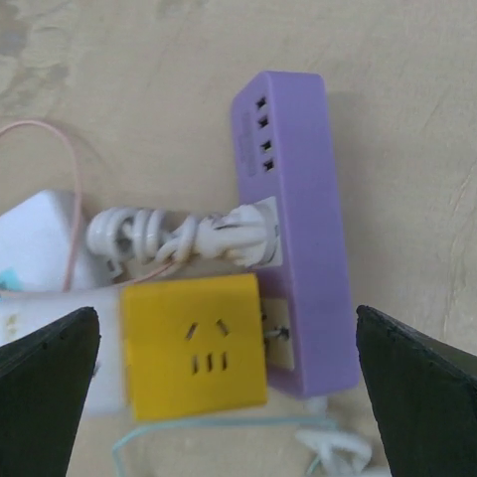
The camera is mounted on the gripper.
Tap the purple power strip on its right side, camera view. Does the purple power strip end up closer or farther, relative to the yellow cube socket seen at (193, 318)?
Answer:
Closer.
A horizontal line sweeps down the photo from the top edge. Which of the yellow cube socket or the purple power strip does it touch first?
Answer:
The purple power strip.
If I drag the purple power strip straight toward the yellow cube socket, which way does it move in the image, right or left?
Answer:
Left.
